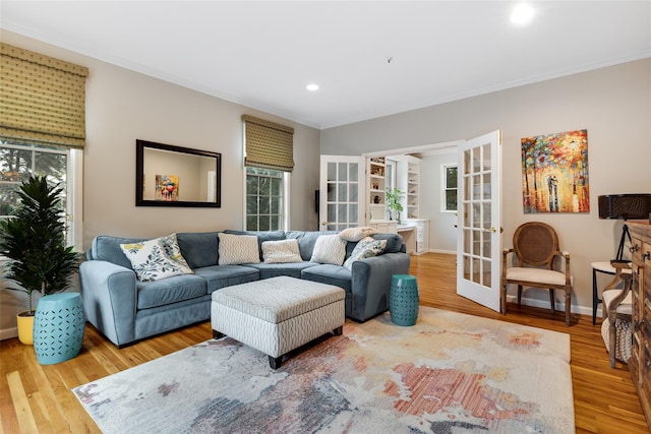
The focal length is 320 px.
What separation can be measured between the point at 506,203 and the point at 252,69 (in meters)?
3.23

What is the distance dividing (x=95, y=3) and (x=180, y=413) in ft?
9.28

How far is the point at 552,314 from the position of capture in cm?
327

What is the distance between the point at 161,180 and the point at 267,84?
165 cm

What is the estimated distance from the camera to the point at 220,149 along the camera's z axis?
4.11m

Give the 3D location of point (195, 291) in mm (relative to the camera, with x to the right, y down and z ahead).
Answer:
(-1176, 673, 2883)

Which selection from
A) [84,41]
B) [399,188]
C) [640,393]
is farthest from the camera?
[399,188]

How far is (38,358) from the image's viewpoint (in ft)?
7.21

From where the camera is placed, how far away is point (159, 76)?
3.49 meters

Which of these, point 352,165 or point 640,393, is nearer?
point 640,393

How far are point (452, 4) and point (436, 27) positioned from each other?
0.30m

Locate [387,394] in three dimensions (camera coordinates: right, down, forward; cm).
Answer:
(35, 103, 183)

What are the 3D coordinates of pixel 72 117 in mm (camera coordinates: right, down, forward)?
(-2298, -906, 2891)

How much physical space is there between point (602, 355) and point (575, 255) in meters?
1.27

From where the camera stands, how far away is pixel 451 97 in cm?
407

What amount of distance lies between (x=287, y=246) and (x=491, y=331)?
2372 mm

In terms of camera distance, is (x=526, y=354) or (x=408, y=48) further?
(x=408, y=48)

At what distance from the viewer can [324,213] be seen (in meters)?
5.04

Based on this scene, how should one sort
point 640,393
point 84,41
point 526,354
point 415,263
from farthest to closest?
1. point 415,263
2. point 84,41
3. point 526,354
4. point 640,393

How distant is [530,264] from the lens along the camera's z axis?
11.6 feet

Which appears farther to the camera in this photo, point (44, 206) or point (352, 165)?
point (352, 165)

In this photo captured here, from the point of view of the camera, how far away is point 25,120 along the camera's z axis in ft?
8.68

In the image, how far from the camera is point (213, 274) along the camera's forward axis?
3.09 metres
